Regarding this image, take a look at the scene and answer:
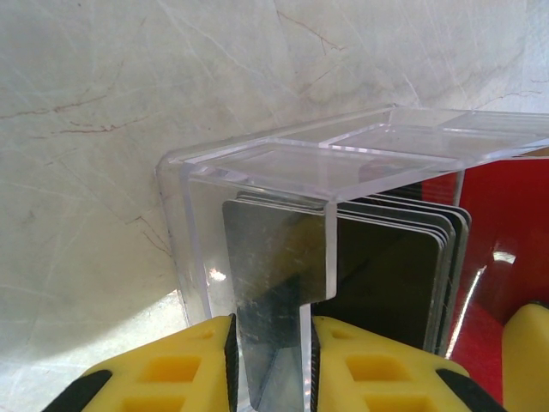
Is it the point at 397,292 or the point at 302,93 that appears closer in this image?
the point at 397,292

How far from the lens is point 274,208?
0.085 metres

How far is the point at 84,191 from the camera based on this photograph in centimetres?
7.9

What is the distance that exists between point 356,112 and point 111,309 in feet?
0.334

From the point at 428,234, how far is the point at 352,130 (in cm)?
5.7

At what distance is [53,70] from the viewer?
0.068 m

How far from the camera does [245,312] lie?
0.104m

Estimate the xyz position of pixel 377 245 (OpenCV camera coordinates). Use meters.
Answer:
(0.025, 0.009, 0.076)

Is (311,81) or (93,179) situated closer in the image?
(93,179)

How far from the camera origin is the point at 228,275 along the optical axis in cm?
10.3

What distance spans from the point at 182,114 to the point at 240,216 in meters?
0.031

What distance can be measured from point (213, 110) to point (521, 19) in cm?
17.5

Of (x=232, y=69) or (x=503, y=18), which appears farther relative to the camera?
(x=503, y=18)

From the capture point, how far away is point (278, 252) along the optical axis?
89 mm

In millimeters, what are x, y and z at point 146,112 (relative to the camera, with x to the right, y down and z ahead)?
(-30, -23, 81)

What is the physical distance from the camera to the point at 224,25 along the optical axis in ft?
0.280

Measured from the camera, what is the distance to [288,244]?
86mm

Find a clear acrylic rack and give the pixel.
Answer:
(258,162)
